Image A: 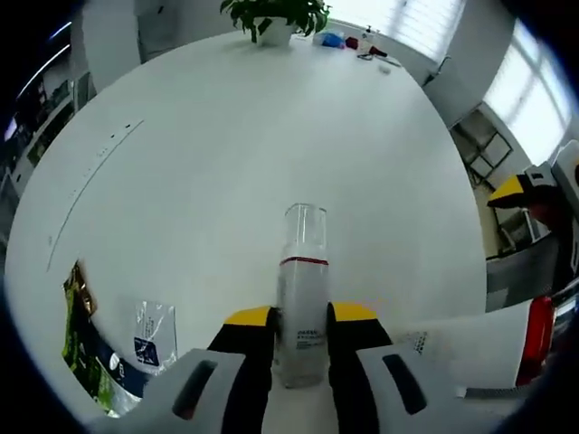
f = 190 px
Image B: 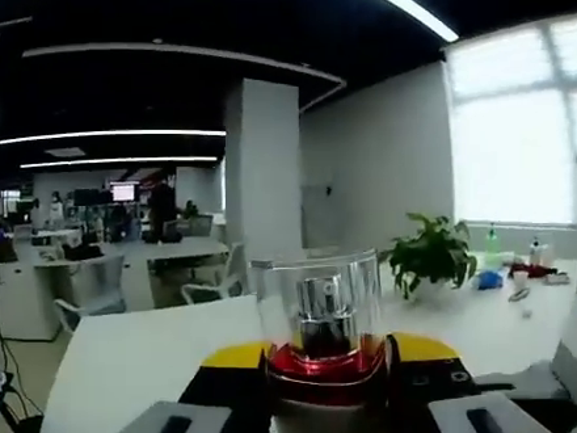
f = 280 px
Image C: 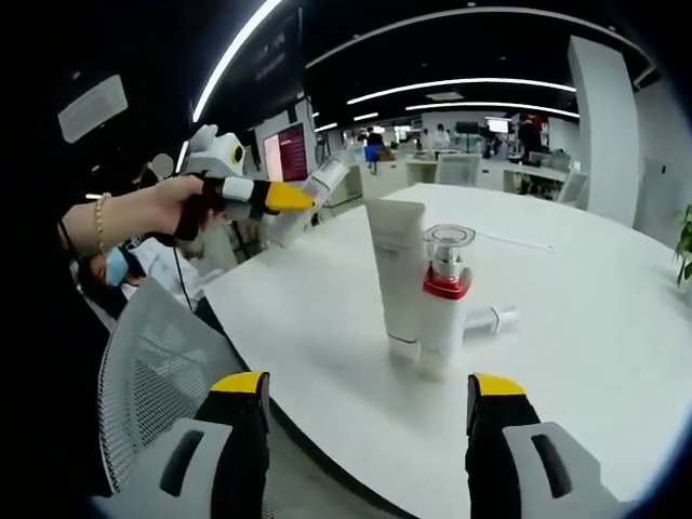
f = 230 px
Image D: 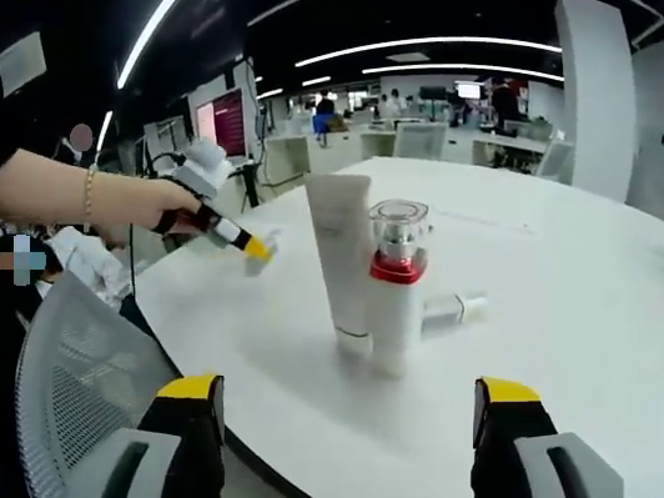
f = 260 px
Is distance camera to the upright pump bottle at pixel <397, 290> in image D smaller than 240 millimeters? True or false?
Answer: True
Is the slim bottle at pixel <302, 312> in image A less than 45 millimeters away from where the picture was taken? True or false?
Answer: False
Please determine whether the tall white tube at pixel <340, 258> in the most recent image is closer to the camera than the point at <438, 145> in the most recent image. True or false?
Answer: True
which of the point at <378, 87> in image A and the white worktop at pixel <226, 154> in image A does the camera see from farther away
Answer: The point at <378, 87> in image A is deeper.
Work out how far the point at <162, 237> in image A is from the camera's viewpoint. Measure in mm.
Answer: Roughly 138 millimeters.
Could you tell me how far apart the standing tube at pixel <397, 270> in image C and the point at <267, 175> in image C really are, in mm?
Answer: It's about 945 millimeters.
